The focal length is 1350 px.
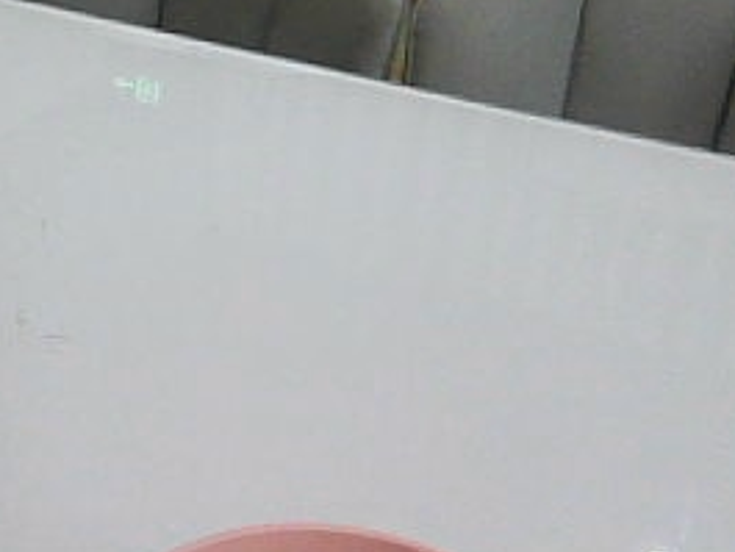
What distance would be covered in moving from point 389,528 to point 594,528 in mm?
78

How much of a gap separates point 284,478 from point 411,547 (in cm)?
11.4

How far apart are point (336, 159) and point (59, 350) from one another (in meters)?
0.261

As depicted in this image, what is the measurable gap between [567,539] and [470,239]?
0.240 meters

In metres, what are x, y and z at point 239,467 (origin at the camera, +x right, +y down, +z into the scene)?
(-0.049, 0.073, 0.516)

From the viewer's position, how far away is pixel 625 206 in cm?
77.3

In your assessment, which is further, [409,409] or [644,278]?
[644,278]

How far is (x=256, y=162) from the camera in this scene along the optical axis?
0.771 m

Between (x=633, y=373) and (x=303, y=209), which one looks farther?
(x=303, y=209)

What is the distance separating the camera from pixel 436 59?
1.076 meters

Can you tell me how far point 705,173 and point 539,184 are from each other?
4.37 inches

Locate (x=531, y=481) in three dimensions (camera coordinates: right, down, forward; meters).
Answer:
(0.063, 0.080, 0.534)

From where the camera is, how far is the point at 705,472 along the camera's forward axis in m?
0.556

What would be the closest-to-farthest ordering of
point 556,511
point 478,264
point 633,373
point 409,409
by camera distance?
point 556,511, point 409,409, point 633,373, point 478,264

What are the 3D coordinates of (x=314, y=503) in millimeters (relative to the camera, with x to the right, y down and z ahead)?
(-20, 85, 503)

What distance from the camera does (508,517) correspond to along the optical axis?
0.513m

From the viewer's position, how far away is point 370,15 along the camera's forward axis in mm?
1076

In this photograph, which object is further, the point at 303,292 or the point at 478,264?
the point at 478,264

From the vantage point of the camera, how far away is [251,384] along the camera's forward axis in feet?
1.867

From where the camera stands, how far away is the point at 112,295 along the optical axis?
619 millimetres

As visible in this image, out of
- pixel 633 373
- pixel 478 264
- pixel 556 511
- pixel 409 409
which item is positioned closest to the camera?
pixel 556 511

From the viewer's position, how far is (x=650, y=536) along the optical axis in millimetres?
514

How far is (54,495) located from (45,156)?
300 mm
